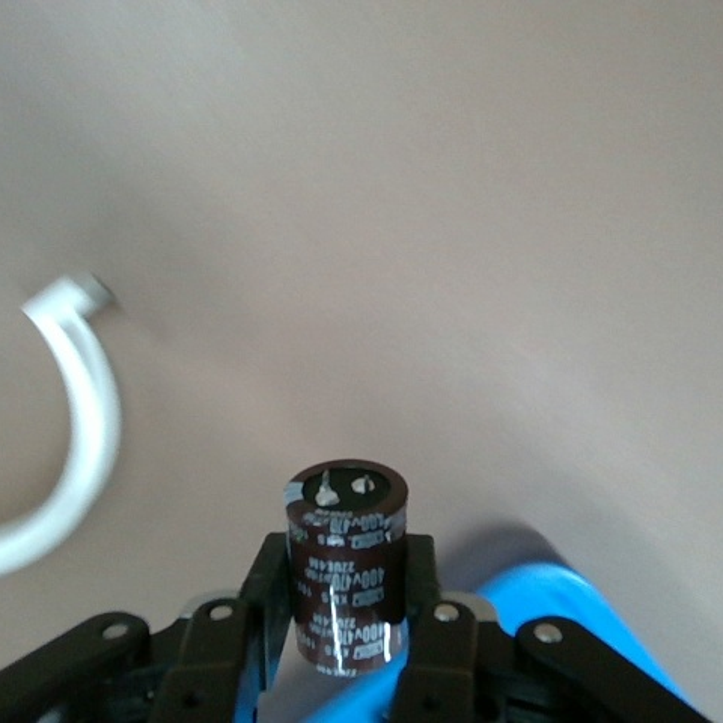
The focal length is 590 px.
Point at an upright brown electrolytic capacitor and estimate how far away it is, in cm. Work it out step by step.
Pixel: (345, 564)
Edges: (346, 460), (346, 677)
Apparent span = 677 - 460 = 217 px
Real span ≈ 5.3 cm
Distance from the camera = focal length × real span / apparent span = 590 × 5.3 / 217 = 14.4 cm
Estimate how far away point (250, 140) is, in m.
0.267
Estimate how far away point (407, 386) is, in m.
0.305
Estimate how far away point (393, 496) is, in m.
0.143
